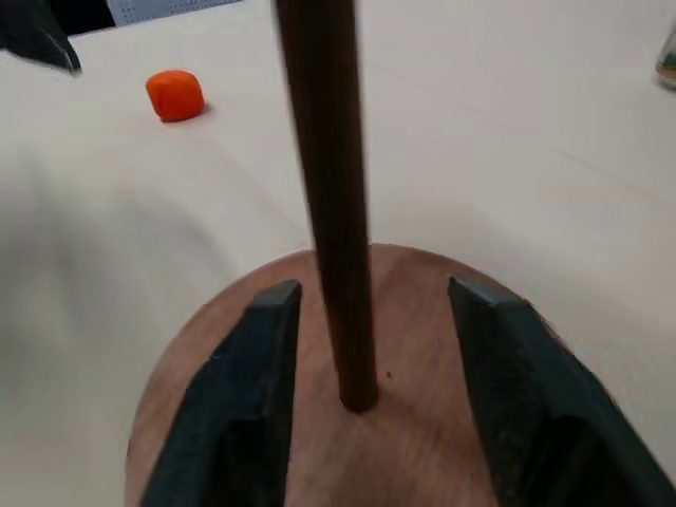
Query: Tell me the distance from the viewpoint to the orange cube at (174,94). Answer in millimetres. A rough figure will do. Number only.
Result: 321
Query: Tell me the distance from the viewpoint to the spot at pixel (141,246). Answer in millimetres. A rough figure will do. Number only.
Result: 231
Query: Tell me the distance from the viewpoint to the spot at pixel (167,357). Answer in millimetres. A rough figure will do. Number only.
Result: 146
